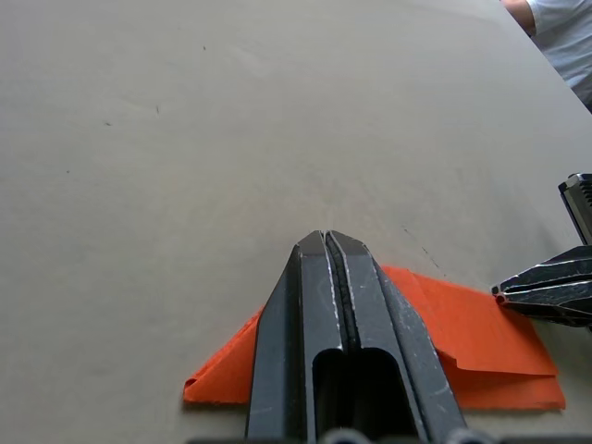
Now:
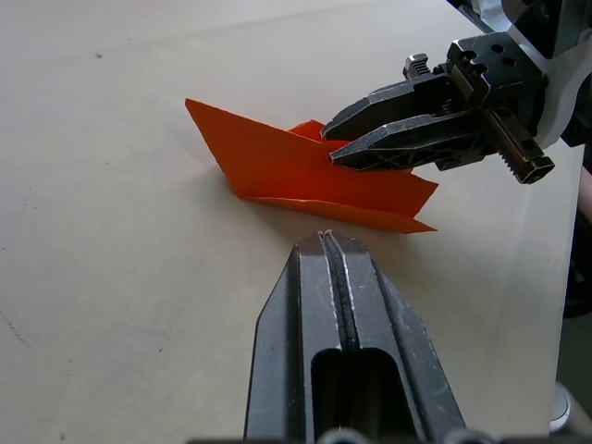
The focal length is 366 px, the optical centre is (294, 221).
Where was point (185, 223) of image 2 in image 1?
[193, 260]
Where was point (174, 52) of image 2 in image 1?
out of view
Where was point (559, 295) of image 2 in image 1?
out of view
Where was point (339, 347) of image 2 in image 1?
on the gripper
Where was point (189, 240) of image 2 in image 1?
[192, 298]
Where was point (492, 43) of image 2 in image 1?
out of view
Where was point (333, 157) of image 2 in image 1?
moved
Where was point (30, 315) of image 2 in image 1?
out of view
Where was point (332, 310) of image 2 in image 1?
on the gripper
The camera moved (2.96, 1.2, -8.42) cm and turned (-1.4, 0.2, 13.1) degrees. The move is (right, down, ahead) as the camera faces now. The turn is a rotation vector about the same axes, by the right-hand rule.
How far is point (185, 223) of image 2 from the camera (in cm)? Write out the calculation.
In image 1: (193, 260)
Lens distortion: small
Corrected for the turn = (193, 260) rotated by (1.4, -0.2, -13.1) degrees = (202, 273)
Disparity in y = 273 - 223 = 50 px
Pixels from centre = 273 - 221 = 52 px
Depth = (focal length * move down - pixels from centre * move ahead) / disparity = (366 * 1.2 - 52 * (-8.42)) / 50 = (439.2 - (-437.84)) / 50 = 877.04 / 50 = 17.5 cm
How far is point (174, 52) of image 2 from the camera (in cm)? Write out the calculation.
In image 1: out of view, so can't triangulate
Estimated depth ~ 24.7 cm
